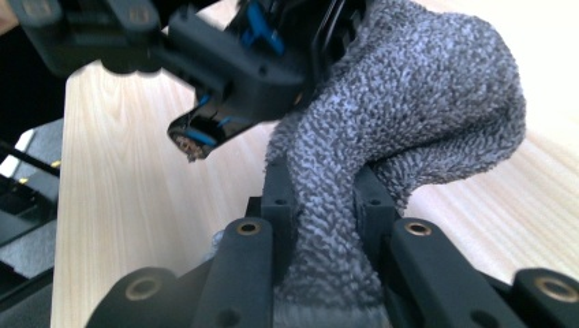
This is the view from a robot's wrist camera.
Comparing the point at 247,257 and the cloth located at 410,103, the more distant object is the cloth located at 410,103.
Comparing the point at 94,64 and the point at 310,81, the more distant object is the point at 94,64.
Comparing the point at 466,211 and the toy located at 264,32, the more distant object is the point at 466,211.
